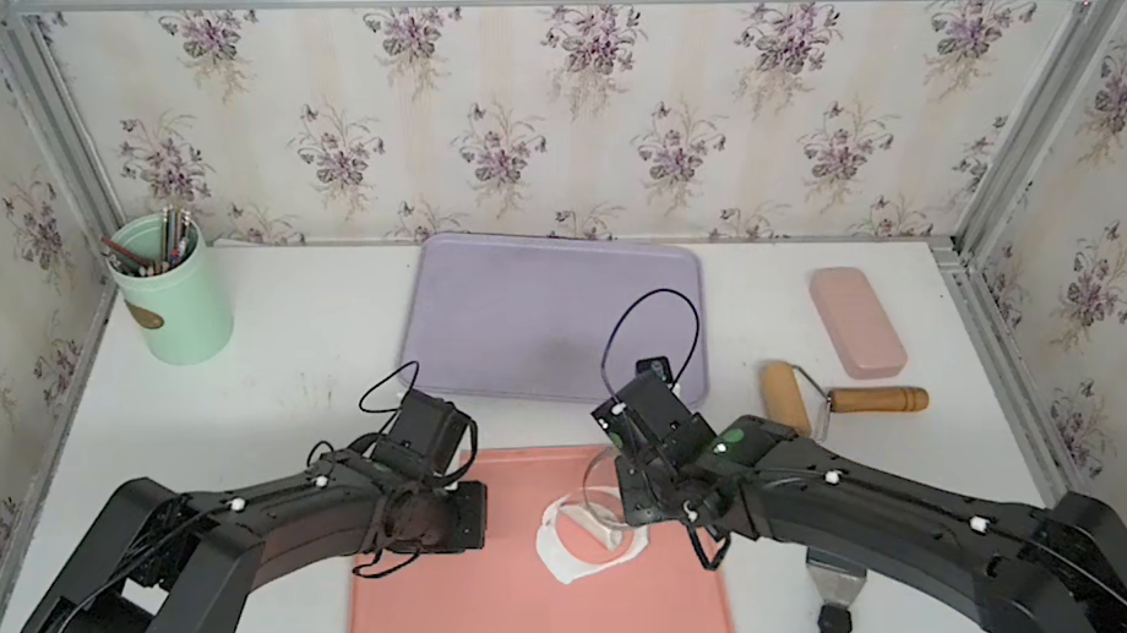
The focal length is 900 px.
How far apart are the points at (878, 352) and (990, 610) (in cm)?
67.4
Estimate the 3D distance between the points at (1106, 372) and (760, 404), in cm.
39.3
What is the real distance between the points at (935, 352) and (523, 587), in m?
0.599
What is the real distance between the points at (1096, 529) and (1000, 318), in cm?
82.3
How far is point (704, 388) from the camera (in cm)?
106.6
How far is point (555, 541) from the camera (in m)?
0.945
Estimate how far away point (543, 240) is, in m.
1.250
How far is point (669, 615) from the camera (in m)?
0.895
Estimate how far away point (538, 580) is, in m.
0.928
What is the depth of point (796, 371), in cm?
107.1
